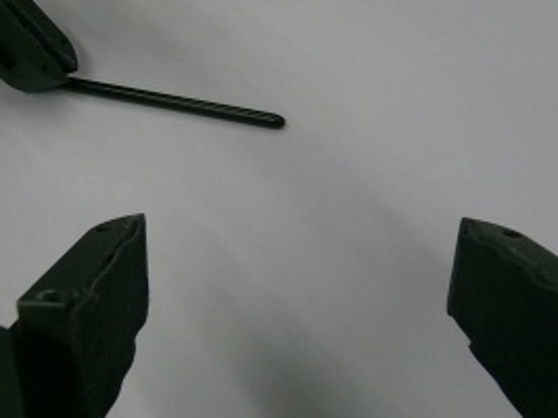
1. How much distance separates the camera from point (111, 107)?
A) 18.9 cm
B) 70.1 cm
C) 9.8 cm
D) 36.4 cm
A) 18.9 cm
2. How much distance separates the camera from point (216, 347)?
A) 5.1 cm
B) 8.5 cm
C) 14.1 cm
C) 14.1 cm
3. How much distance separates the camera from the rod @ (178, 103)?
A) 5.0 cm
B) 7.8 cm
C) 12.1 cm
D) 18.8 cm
D) 18.8 cm
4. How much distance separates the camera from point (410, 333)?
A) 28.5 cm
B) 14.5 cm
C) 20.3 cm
B) 14.5 cm
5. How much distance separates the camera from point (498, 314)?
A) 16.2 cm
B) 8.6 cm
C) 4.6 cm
B) 8.6 cm
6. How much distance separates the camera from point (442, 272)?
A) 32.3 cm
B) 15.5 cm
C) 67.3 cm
B) 15.5 cm
